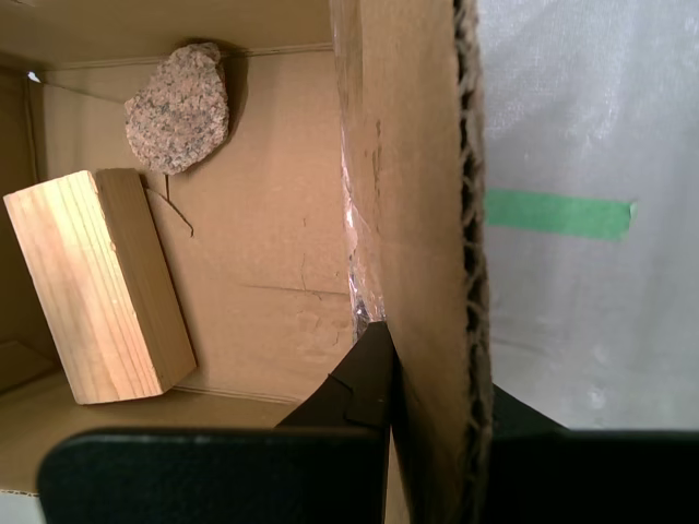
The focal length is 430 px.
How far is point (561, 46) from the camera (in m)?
0.19
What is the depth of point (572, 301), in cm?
20.2
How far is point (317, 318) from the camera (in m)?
0.23
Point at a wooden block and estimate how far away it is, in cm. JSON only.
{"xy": [99, 284], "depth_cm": 21.5}
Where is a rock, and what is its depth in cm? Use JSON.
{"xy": [177, 106], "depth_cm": 20.8}
